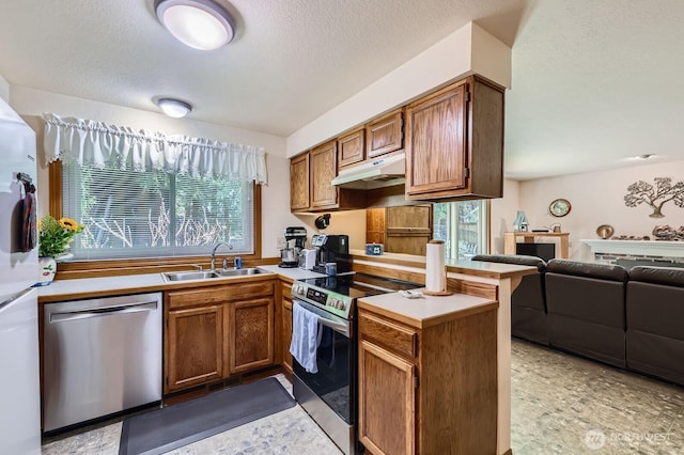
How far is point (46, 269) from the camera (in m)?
2.139
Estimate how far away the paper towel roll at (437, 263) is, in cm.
177.7
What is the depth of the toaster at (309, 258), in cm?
297.5
